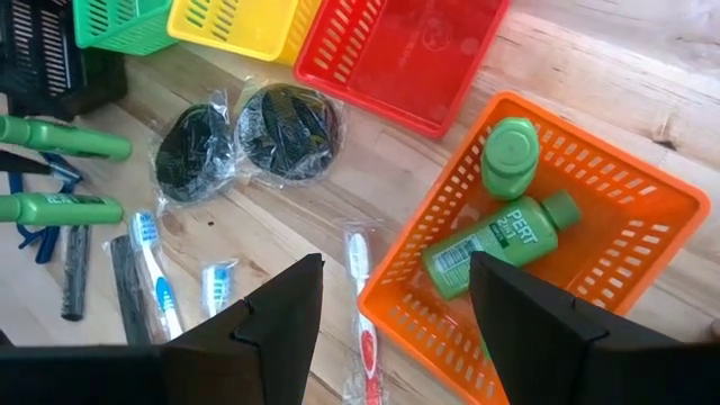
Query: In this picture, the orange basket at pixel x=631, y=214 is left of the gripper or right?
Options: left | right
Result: right
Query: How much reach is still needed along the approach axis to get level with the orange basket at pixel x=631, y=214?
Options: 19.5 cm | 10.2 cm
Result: 10.2 cm
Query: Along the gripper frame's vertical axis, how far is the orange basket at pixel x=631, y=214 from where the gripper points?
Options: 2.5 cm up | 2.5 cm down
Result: 2.5 cm down
